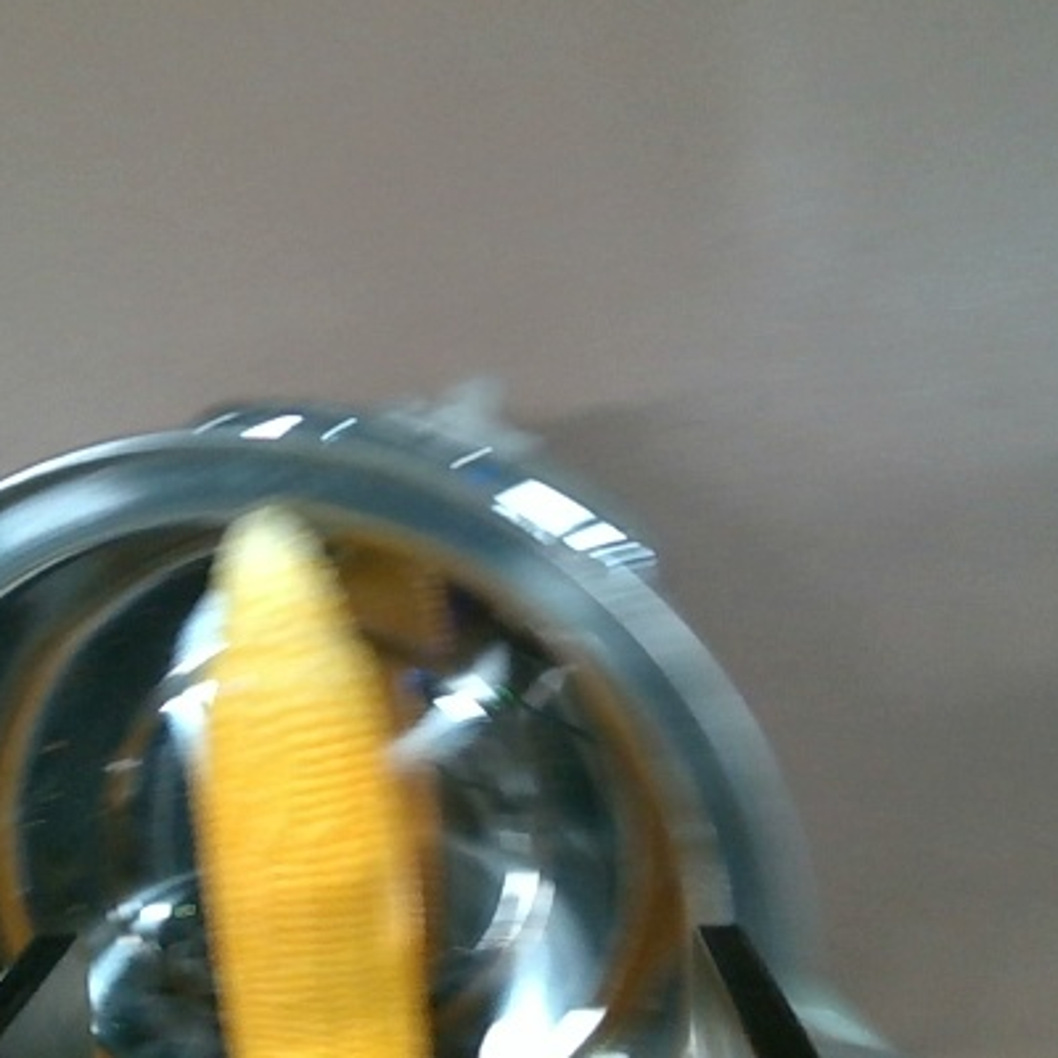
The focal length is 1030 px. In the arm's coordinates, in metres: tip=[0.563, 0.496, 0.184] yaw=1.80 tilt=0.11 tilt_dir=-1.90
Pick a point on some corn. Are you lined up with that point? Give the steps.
Corn: pixel (305, 860)
Spot straight below the gripper: (430, 852)
Gap right in the picture ~ -0.022 m
Gap up in the picture ~ 0.003 m
Picture right, in the arm's axes = (cos(yaw), sin(yaw)) = (cos(1.80), sin(1.80)) = (-0.227, 0.974)
Picture up, in the arm's axes = (-sin(yaw), cos(yaw)) = (-0.974, -0.227)
Move = gap right * picture right + gap up * picture up = -0.022 * (-0.227, 0.974) + 0.003 * (-0.974, -0.227) = (0.002, -0.022) m
New position = tip + move = (0.563, 0.496) + (0.002, -0.022) = (0.565, 0.474) m
Length of the move = sqrt(0.002**2 + (-0.022)**2) = 0.022 m
Lined up (within 0.02 m)? 0.022 >= 0.02, so no
